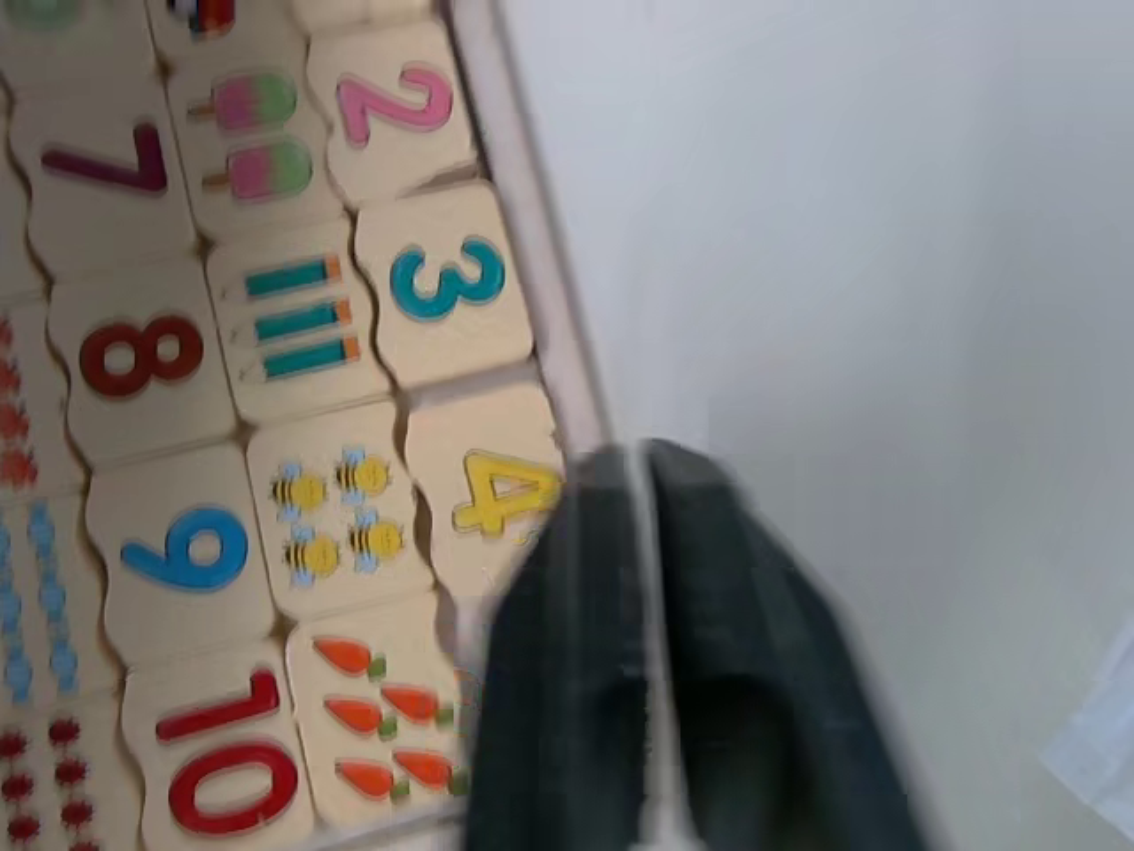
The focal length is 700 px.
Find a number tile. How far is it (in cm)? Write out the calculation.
Pixel: (482, 452)
Endpoints: (431, 507), (560, 475)
Size in the image = sqrt((560 - 431)^2 + (507 - 475)^2) = 133 px
True size ≈ 2.4 cm
Distance = focal length * true size / size in the image = 700 * 2.4 / 133 = 12.6 cm
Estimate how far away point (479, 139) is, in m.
0.135
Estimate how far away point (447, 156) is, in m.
0.132
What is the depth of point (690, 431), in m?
0.134
